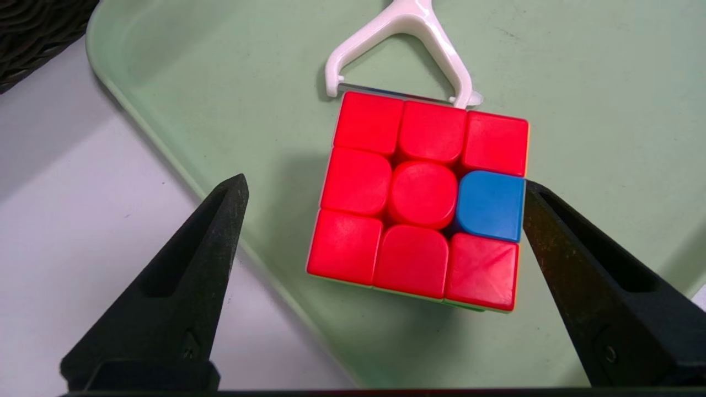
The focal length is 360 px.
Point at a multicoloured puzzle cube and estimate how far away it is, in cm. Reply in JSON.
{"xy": [417, 230], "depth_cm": 9.5}
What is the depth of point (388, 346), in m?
0.141
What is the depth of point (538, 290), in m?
0.144
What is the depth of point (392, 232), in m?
0.095
